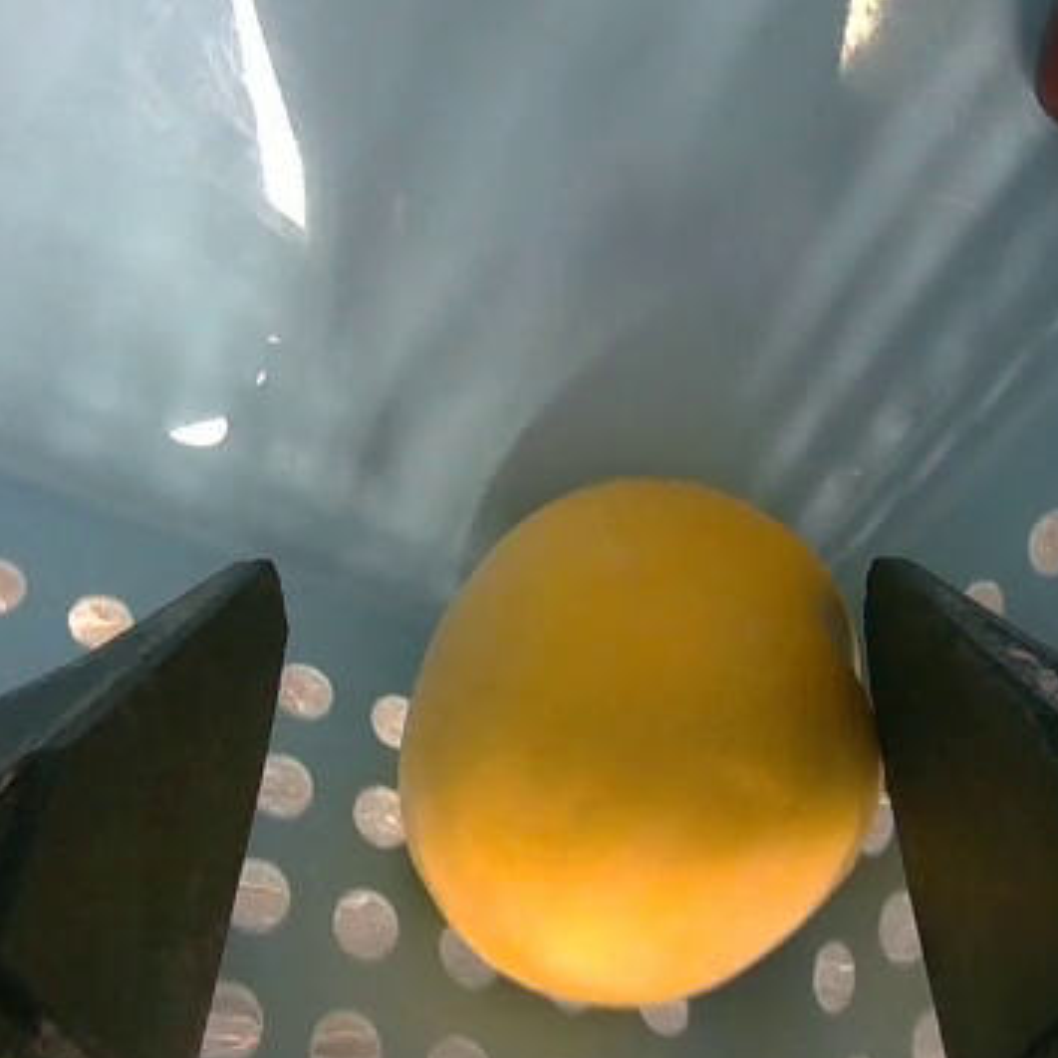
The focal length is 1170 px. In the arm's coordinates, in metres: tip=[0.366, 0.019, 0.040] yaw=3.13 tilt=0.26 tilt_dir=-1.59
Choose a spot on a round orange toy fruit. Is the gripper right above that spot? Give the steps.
Round orange toy fruit: at (644, 757)
Spot straight below the gripper: (567, 576)
Offset right in the picture: about 0.009 m
Offset up in the picture: about 0.001 m
Picture right, in the arm's axes = (cos(yaw), sin(yaw)) = (cos(3.13), sin(3.13)) = (-1.000, 0.012)
Picture up, in the arm's axes = (-sin(yaw), cos(yaw)) = (-0.012, -1.000)
Move = offset right * picture right + offset up * picture up = 0.009 * (-1.000, 0.012) + 0.001 * (-0.012, -1.000) = (-0.009, -0.001) m
Goal = tip + move = (0.366, 0.019) + (-0.009, -0.001) = (0.357, 0.018) m
Distance to move = sqrt((-0.009)^2 + (-0.001)^2) = 0.009 m
Lined up (within 0.02 m)? 0.009 < 0.02, so yes
